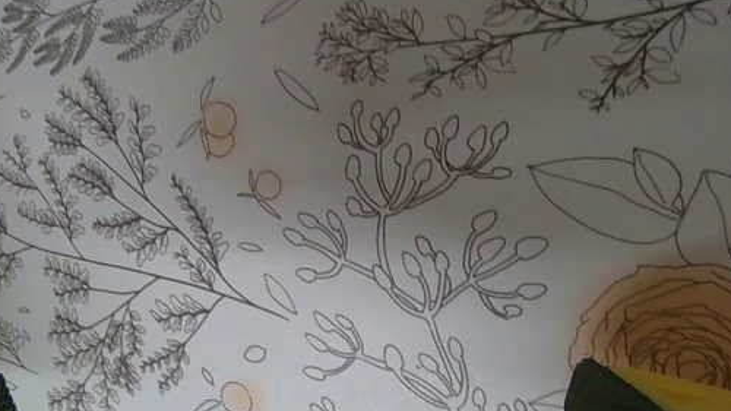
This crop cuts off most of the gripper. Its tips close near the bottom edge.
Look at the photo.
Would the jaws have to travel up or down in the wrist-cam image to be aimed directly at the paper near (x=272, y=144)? up
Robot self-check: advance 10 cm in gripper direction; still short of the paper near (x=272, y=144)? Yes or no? No.
